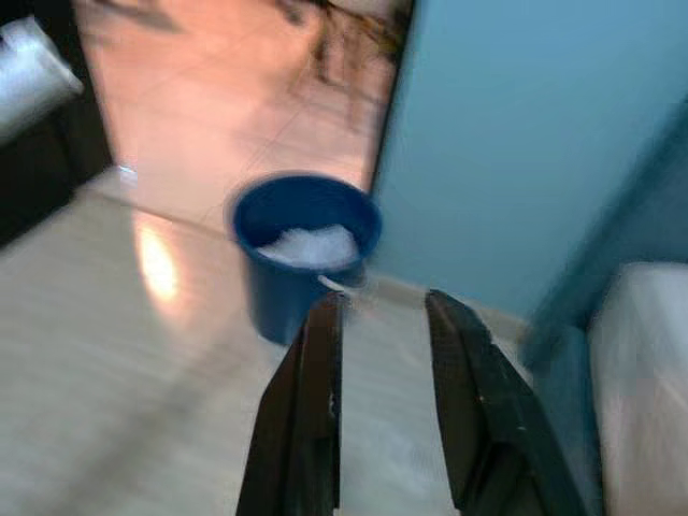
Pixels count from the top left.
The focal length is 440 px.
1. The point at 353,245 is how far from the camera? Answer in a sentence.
It's about 959 millimeters away.
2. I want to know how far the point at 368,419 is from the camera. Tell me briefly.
Approximately 843 millimeters.
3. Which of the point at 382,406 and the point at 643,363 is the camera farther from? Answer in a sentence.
It's the point at 382,406.
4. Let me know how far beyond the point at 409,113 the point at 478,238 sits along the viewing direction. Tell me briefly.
124 millimeters more distance.
